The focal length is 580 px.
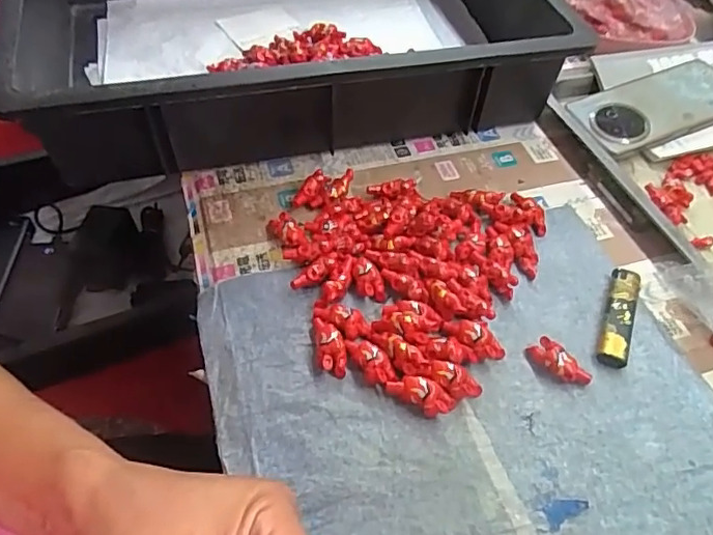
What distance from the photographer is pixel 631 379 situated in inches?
14.48

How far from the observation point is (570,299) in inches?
16.02

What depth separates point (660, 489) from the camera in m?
0.324

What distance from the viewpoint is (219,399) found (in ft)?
1.182

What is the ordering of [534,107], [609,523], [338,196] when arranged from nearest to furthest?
[609,523]
[338,196]
[534,107]

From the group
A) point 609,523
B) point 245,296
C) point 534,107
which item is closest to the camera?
point 609,523

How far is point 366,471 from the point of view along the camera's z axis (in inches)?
12.94

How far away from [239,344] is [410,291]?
118 millimetres

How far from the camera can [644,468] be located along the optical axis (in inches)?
13.07

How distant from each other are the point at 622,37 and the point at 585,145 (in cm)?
16.4

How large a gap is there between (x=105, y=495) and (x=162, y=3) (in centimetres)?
54.3

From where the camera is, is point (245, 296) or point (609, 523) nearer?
point (609, 523)

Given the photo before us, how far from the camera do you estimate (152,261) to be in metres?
0.740

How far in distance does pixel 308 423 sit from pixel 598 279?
0.770 ft

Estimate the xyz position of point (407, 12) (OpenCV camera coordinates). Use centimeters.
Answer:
(6.0, -29.6, 67.0)

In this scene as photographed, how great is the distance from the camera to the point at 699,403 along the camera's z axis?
1.175 ft

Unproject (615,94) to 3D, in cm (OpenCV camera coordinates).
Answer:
(24.0, -16.0, 52.6)

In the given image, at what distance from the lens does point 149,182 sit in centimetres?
77.6

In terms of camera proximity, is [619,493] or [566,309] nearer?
[619,493]

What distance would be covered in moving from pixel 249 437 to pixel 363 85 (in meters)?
0.262

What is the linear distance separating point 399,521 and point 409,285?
0.491 ft

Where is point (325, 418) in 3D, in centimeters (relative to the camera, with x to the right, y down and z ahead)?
(-1.8, 9.0, 34.7)
